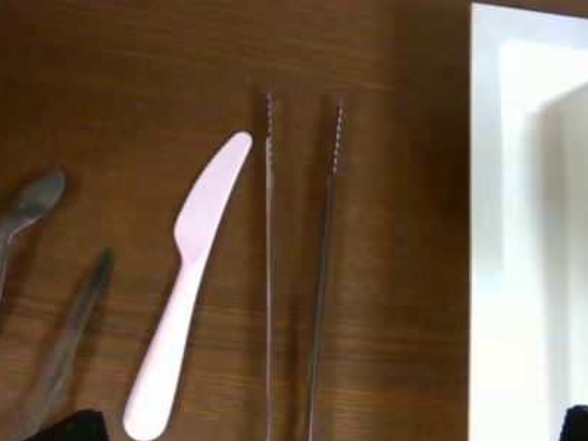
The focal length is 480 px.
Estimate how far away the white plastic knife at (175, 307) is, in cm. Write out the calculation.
Actual span: about 16.3 cm
Opposite edges: (136, 438), (225, 144)
Apparent span = sqrt((225 - 136)^2 + (438 - 144)^2) = 307 px
Depth = focal length * actual span / apparent span = 480 * 16.3 / 307 = 25.5 cm
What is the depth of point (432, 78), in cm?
29.6
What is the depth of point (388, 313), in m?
0.267
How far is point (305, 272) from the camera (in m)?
0.266
